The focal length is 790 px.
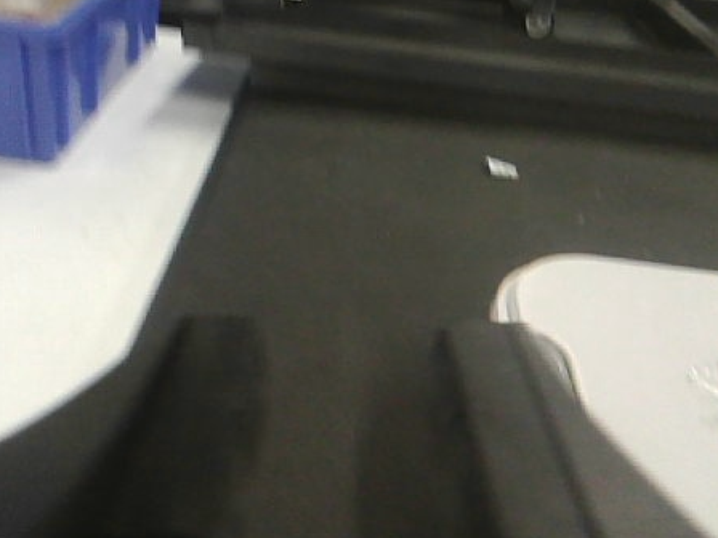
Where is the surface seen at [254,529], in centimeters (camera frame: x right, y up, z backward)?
(-6.0, -14.8, -46.7)

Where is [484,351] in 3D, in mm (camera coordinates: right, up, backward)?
(17, -11, -109)

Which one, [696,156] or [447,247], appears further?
[696,156]

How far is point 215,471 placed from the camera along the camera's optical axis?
94mm

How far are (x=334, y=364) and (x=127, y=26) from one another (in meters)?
0.58

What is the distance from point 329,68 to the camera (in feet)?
3.12

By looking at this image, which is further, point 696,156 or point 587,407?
point 696,156

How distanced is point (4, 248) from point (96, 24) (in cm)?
28.8

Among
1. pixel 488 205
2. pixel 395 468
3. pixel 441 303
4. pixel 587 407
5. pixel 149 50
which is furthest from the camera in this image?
pixel 149 50

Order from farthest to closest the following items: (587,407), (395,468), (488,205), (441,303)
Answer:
(488,205) → (441,303) → (395,468) → (587,407)

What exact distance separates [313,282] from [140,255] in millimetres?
156

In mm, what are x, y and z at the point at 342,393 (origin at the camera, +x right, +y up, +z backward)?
(-12, -88, -571)

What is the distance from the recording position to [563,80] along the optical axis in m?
0.96

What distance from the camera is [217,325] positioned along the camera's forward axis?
0.12 metres

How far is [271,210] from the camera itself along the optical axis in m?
0.76

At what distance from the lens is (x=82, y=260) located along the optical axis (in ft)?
2.21

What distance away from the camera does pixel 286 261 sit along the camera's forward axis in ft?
2.28

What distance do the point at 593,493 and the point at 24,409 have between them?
0.51 m

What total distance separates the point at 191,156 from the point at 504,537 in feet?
2.69

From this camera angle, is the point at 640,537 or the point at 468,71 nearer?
the point at 640,537

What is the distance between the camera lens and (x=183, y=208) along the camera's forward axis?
76.4cm

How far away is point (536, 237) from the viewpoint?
781 mm

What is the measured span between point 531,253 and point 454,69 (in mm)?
308
